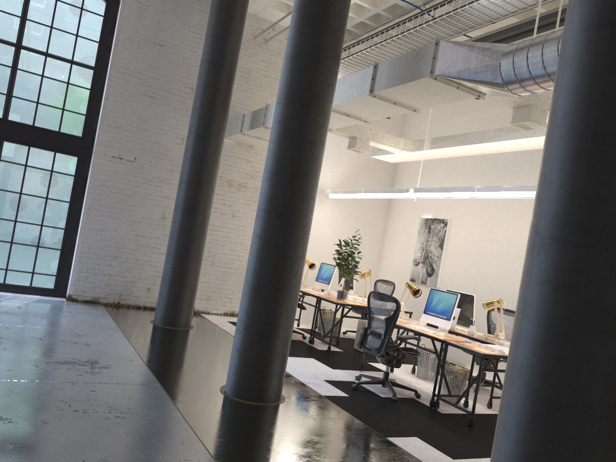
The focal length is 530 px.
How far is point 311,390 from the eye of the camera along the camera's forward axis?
5462 millimetres

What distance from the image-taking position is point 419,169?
33.2 feet

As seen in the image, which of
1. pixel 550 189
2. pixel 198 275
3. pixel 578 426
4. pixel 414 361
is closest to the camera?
pixel 578 426

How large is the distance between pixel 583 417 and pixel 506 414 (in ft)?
1.02

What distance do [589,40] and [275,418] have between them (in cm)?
348

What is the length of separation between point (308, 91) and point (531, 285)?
3.09m

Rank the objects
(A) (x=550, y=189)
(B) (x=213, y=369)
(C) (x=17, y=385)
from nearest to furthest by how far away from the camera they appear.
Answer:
(A) (x=550, y=189)
(C) (x=17, y=385)
(B) (x=213, y=369)

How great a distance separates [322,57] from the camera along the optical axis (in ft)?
15.6

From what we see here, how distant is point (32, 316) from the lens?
21.6 ft

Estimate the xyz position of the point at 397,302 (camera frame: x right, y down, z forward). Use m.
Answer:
(0.95, 0.67, 5.65)

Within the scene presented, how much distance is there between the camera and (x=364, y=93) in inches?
208

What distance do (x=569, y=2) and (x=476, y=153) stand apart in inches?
201

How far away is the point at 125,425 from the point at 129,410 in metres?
0.31

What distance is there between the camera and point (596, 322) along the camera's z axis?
2010 mm

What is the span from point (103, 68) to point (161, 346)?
4.69 metres

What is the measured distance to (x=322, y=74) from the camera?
15.7 feet

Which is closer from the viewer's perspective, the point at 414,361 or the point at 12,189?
the point at 414,361

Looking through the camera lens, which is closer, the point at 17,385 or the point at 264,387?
the point at 17,385

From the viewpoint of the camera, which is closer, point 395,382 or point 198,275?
point 395,382

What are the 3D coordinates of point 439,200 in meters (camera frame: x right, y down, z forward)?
(2.34, -0.69, 9.49)

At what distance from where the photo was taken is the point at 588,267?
2.04 m

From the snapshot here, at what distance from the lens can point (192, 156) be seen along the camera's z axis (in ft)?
24.5

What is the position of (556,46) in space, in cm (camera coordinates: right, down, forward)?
(162, -126, 349)
